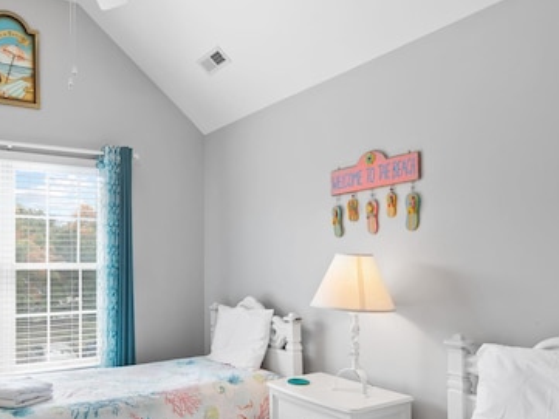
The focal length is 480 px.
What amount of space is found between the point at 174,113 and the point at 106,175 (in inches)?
34.9

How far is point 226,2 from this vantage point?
3078 millimetres

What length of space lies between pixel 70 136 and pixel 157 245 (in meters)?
1.08

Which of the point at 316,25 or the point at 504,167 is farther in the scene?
the point at 316,25

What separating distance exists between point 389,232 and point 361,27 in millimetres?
1108

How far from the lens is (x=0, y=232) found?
3.18m

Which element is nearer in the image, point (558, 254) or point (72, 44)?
point (558, 254)

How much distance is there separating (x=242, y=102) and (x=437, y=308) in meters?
2.09

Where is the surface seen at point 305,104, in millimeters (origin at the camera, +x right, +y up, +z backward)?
(145, 674, -3343)

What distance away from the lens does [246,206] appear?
3775 millimetres

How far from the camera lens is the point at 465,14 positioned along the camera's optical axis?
256 centimetres

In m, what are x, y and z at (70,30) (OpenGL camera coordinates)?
(-1.61, 1.37, -3.66)

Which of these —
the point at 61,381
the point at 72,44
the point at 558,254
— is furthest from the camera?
the point at 72,44

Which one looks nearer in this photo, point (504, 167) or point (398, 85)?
point (504, 167)

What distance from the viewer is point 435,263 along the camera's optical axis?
101 inches

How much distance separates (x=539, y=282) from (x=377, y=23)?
4.93 ft

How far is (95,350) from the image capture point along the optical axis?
351 centimetres

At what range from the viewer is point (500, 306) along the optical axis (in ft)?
7.55

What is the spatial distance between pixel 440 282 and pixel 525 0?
1266 millimetres

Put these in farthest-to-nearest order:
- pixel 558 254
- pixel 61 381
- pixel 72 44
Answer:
1. pixel 72 44
2. pixel 61 381
3. pixel 558 254

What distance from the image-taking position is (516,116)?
235 centimetres

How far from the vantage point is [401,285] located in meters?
2.68

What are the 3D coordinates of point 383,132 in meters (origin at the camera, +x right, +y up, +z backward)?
(0.54, 0.41, -2.86)
